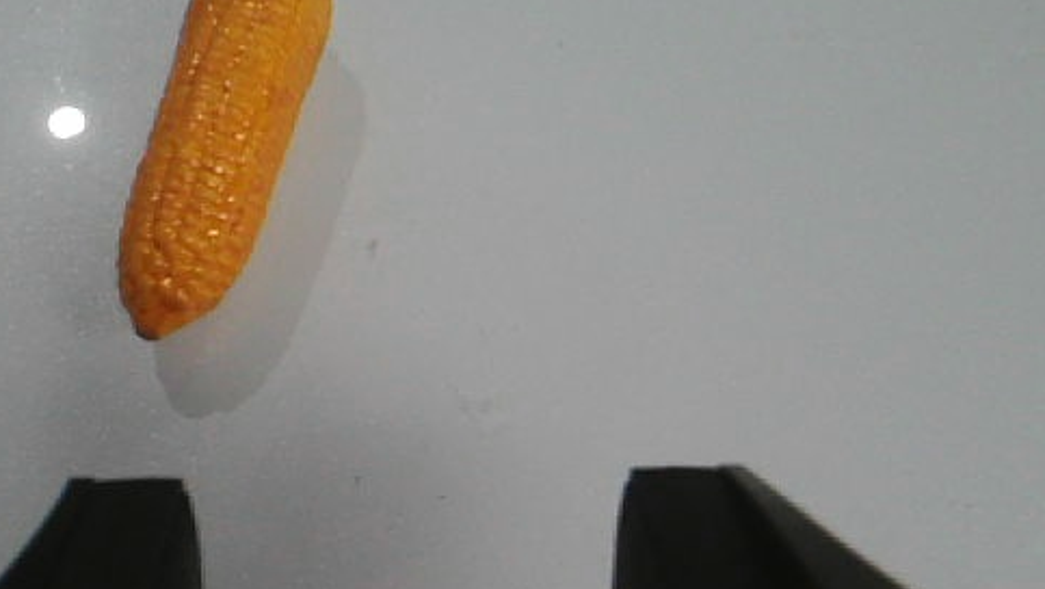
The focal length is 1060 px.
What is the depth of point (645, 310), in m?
0.340
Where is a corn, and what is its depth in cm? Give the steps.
Location: (256, 27)
Opposite edges: (157, 120), (283, 162)
Size in the image = sqrt((283 - 157)**2 + (162 - 120)**2) = 133 px
Physical size ~ 3.9 cm
Depth = focal length * physical size / size in the image = 1060 * 3.9 / 133 = 31.1 cm
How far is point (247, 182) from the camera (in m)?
0.312
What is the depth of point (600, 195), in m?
0.356
